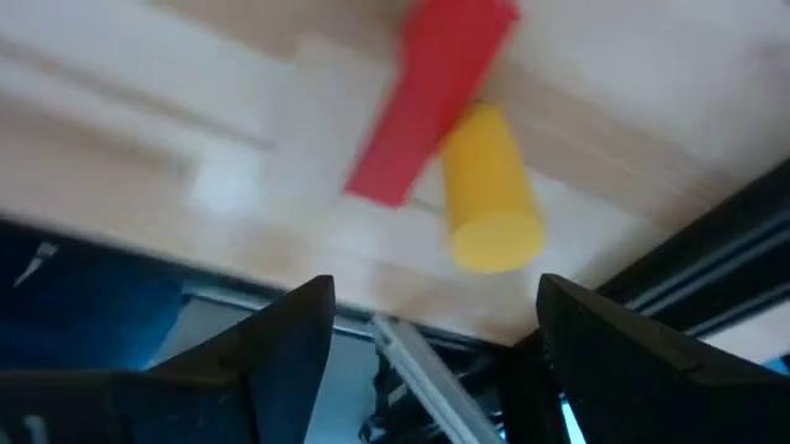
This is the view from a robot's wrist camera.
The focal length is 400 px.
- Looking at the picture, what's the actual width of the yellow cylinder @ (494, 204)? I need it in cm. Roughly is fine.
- 3 centimetres
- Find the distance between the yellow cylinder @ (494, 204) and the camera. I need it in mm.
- 126 millimetres
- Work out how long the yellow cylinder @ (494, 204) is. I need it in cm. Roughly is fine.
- 6 centimetres
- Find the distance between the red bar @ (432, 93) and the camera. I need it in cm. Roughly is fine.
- 14 centimetres
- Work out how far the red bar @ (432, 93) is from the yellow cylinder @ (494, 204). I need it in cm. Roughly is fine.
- 5 centimetres
